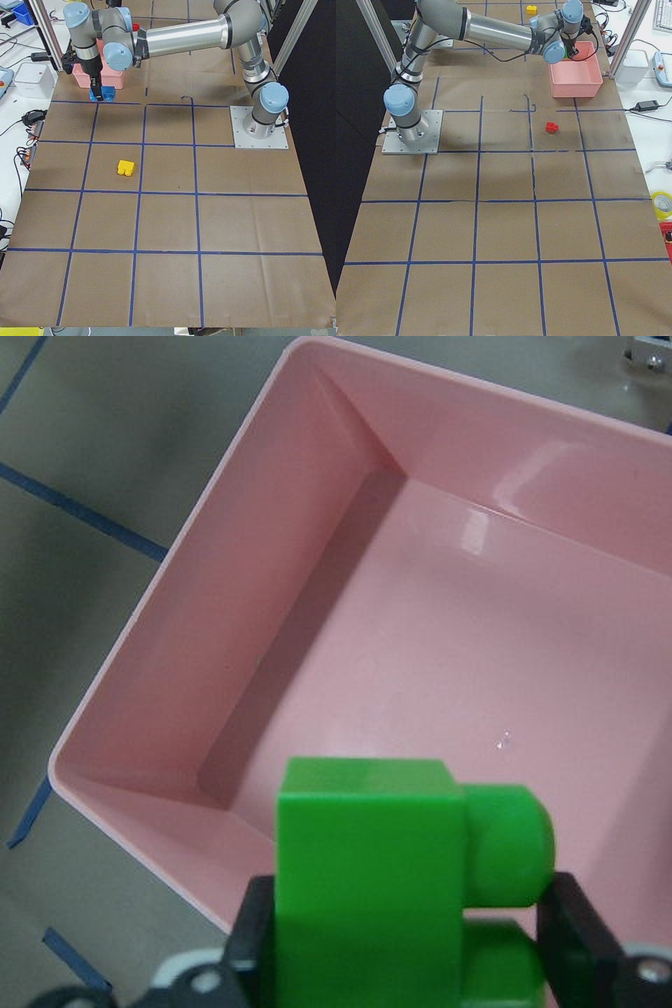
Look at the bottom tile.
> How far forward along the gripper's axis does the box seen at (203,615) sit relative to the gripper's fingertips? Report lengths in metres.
0.183 metres.
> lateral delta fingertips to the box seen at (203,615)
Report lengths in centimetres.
Left: 9.3 centimetres.
